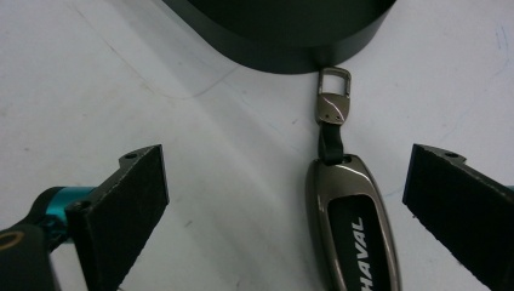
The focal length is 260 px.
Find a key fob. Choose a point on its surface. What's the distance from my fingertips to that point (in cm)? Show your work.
Where the fingertips would meet: pixel (277, 160), depth ≈ 11.2 cm
Key fob: pixel (348, 224), depth ≈ 13.8 cm
Ahead = object depth - fingertip depth = 13.8 - 11.2 = 2.6 cm
Right of the fingertips ≈ 3.9 cm
Down from the fingertips ≈ 3.5 cm
Straight-line distance = sqrt(ahead^2 + right^2 + down^2) = sqrt(2.6^2 + 3.9^2 + 3.5^2) = 5.8 cm
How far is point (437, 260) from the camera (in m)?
0.14
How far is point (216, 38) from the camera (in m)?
0.17
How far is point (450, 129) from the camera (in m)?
0.17
